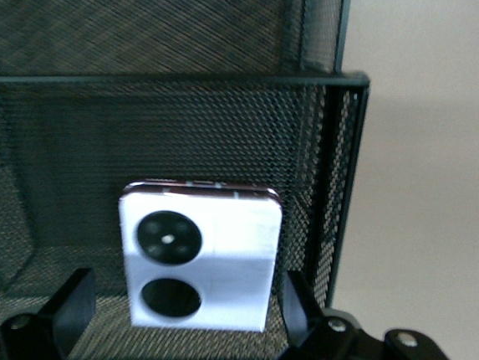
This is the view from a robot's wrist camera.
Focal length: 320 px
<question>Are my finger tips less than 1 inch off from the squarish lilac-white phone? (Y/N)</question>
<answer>Y</answer>
